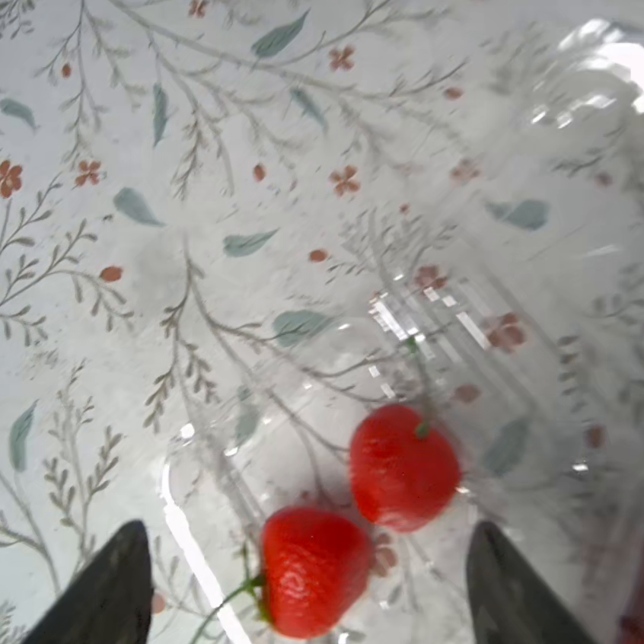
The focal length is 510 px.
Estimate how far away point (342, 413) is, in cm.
21.4
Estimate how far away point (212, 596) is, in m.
0.203
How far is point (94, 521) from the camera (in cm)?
21.7
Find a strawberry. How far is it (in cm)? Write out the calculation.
Location: (401, 453)
Edge pixels: (359, 509), (438, 431)
Size in the image = √((438 − 359)² + (509 − 431)²) = 111 px
Actual size ≈ 3.9 cm
Distance = focal length × actual size / size in the image = 510 × 3.9 / 111 = 17.9 cm
